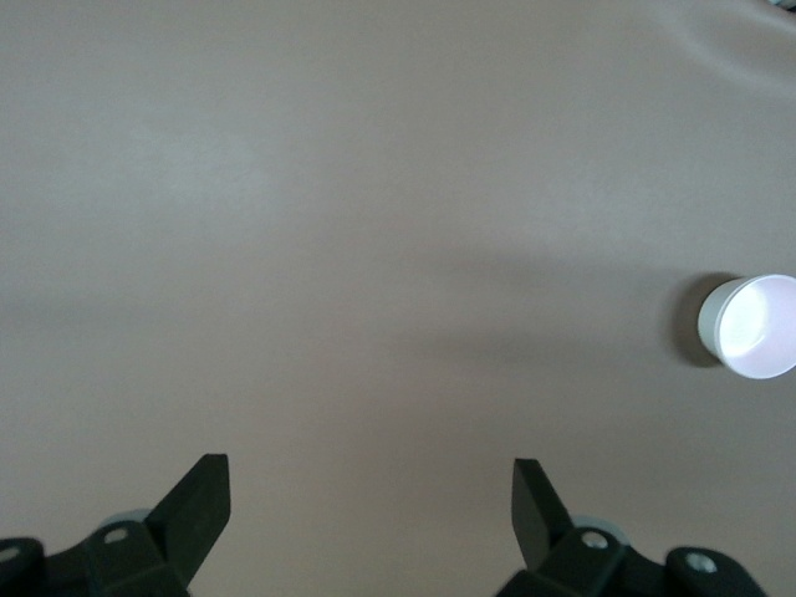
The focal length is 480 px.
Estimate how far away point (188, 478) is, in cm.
13.2
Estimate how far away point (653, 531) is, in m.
0.618
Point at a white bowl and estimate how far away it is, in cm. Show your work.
Position in the image: (748, 316)
Opposite edges: (746, 277), (746, 376)
Size in the image = 376 - 277 = 99 px
Actual size ~ 11.4 cm
Depth = focal length * actual size / size in the image = 480 * 11.4 / 99 = 55.3 cm
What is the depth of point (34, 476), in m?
0.534
